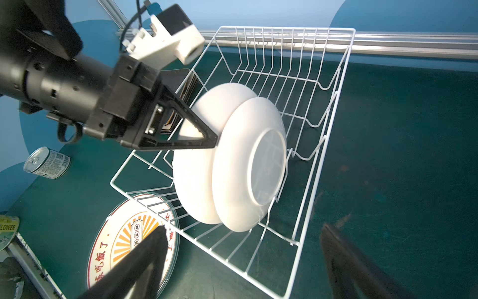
Along the tool axis, the plate at (x=191, y=181) sits beyond the tool tip by 9.5 cm.
In this image, the plate at (x=191, y=181) sits on the gripper's left.
